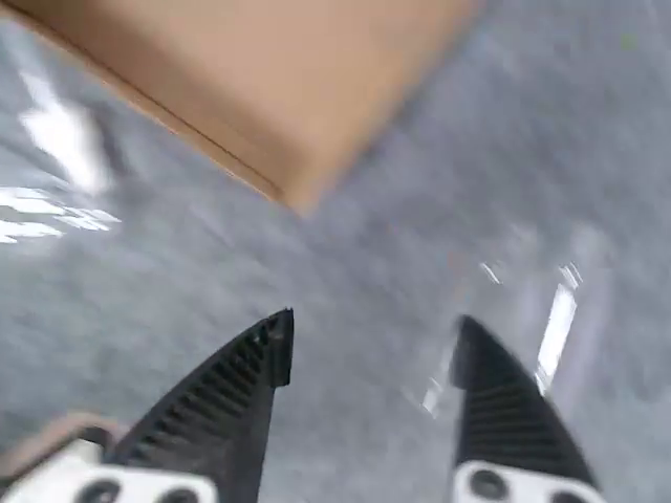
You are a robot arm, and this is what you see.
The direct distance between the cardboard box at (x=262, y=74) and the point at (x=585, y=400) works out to 270mm.
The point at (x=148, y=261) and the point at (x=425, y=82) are 171mm apart.
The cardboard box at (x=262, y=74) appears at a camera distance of 235mm.
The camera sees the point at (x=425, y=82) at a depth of 244mm.
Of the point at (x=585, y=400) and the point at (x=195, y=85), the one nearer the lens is the point at (x=195, y=85).
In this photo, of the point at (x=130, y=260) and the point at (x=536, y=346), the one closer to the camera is the point at (x=130, y=260).
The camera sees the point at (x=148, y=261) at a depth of 246mm.
